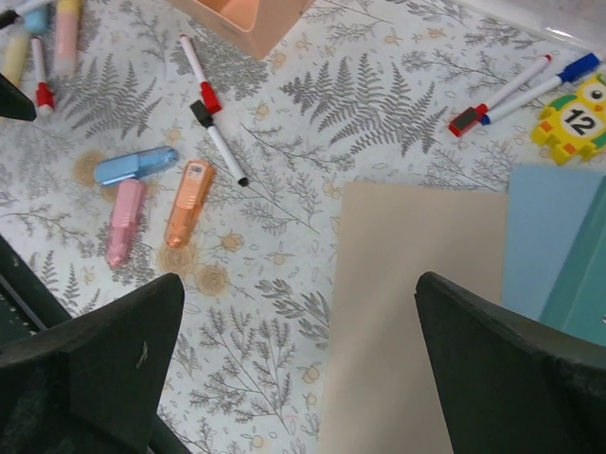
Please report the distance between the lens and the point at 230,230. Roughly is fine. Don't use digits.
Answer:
Thirty-eight centimetres.
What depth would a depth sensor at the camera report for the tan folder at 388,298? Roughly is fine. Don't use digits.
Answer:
Thirty-two centimetres.
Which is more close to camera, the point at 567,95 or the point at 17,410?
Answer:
The point at 17,410.
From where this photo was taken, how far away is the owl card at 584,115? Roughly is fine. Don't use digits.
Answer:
Thirty-two centimetres.
